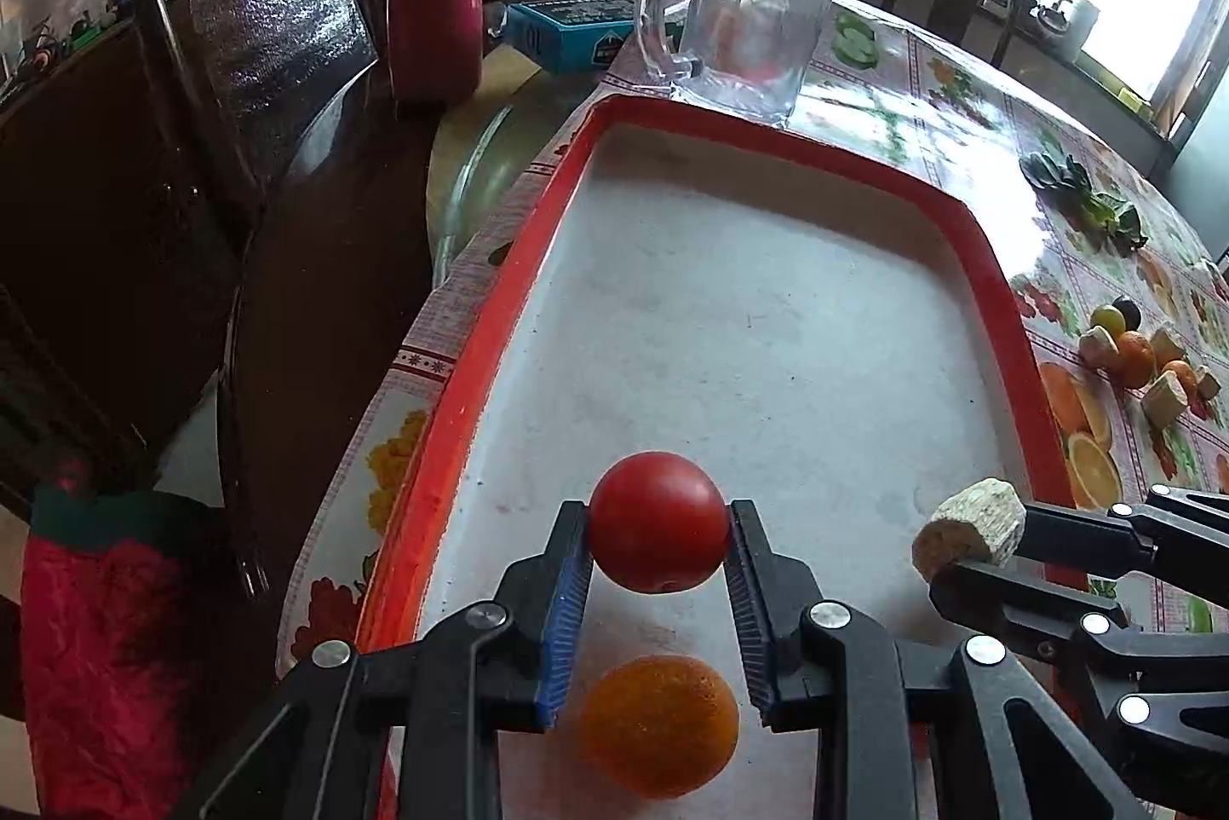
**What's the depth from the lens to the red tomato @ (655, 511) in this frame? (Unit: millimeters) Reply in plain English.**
Along the camera's viewing axis, the red tomato @ (655, 511) is 105 millimeters out.

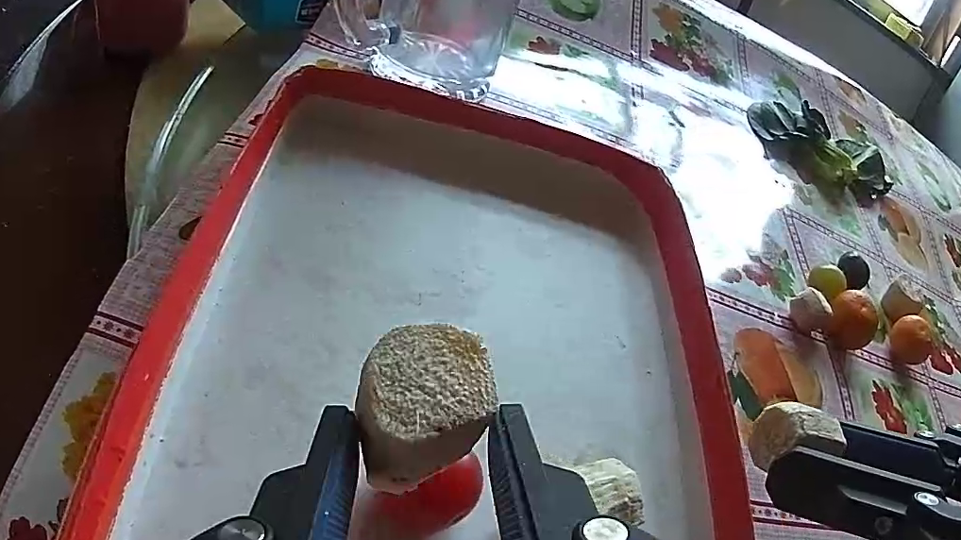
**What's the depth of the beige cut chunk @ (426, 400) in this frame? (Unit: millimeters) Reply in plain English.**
Along the camera's viewing axis, the beige cut chunk @ (426, 400) is 108 millimeters out.

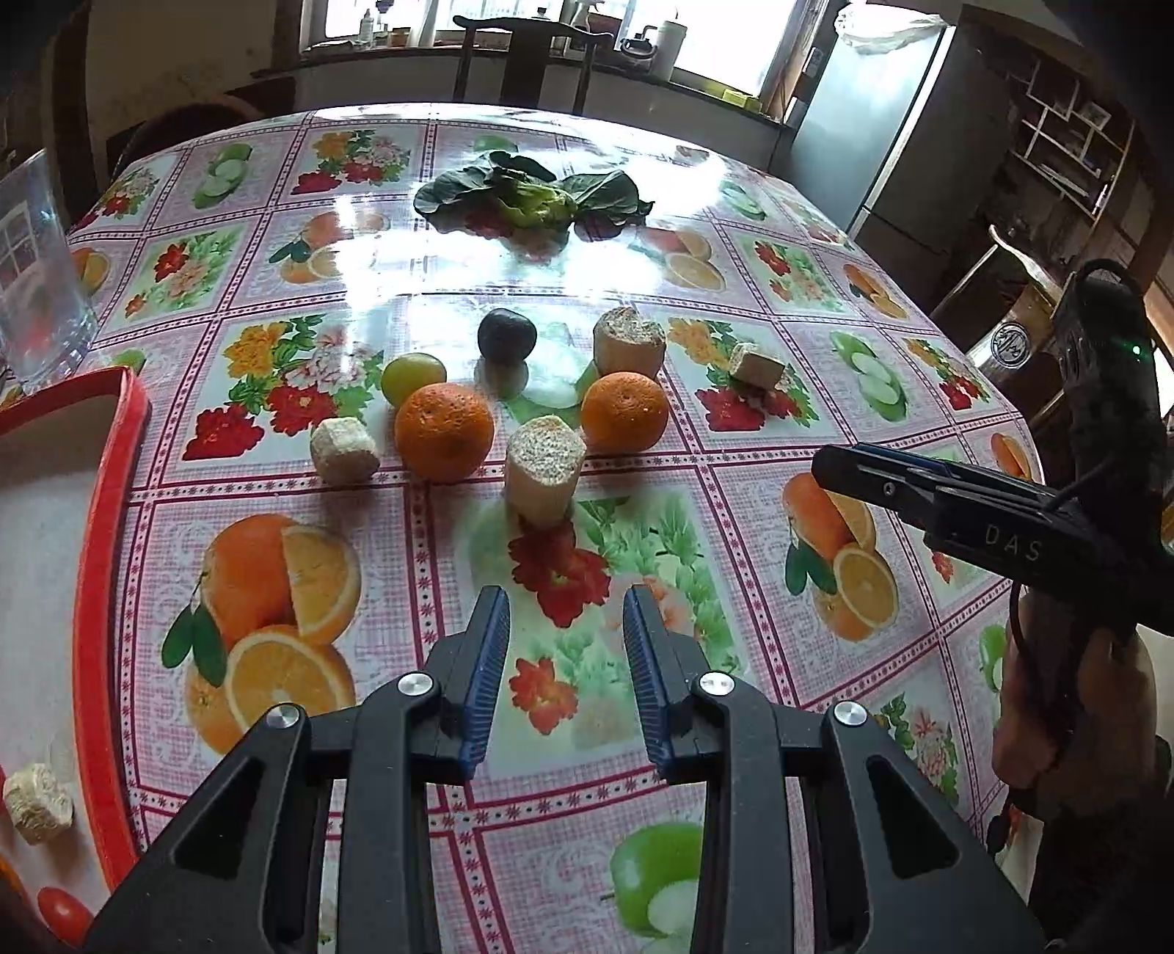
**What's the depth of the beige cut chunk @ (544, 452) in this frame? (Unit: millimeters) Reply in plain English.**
Along the camera's viewing axis, the beige cut chunk @ (544, 452) is 149 millimeters out.

